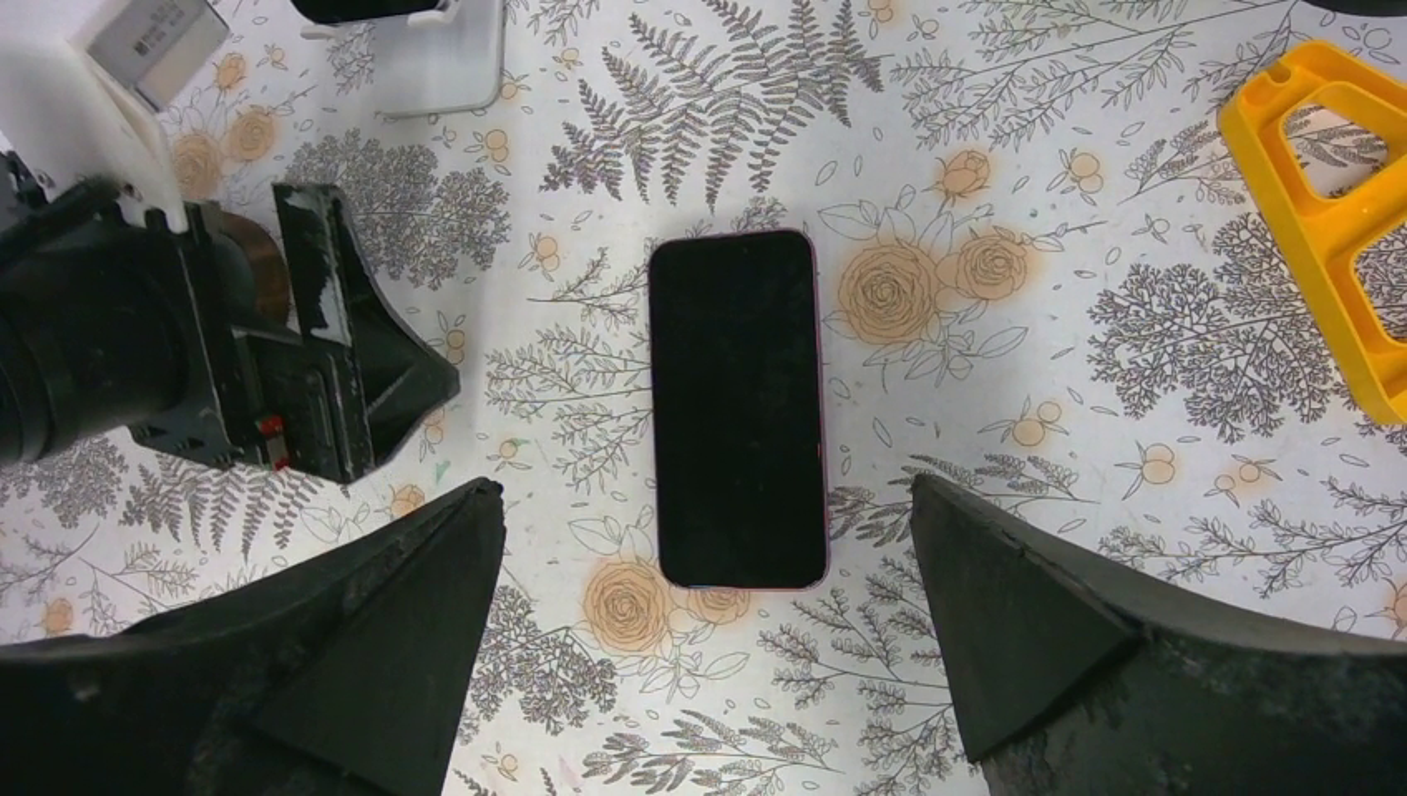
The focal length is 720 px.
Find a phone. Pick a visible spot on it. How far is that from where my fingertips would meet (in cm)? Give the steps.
Where the fingertips would meet: at (706, 494), depth ≈ 14.9 cm
Phone: at (735, 340), depth ≈ 29.6 cm
Forward = object depth - fingertip depth = 29.6 - 14.9 = 14.7 cm
Right of the fingertips ≈ 1.1 cm
Down from the fingertips ≈ -4.5 cm
Total distance = sqrt(forward^2 + right^2 + down^2) = sqrt(14.7^2 + 1.1^2 + (-4.5)^2) = 15.4 cm
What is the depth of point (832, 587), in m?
0.291
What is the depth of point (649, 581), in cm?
30.9
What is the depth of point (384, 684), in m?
0.095
